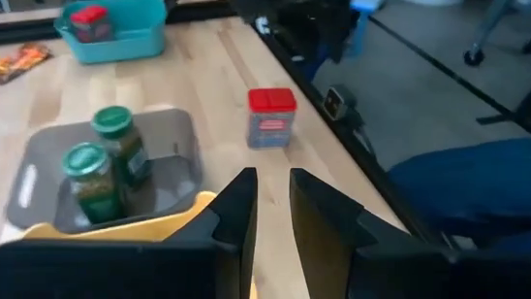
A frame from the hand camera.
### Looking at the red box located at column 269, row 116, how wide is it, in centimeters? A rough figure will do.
6 cm.

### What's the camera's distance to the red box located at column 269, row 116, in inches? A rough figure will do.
17 in.

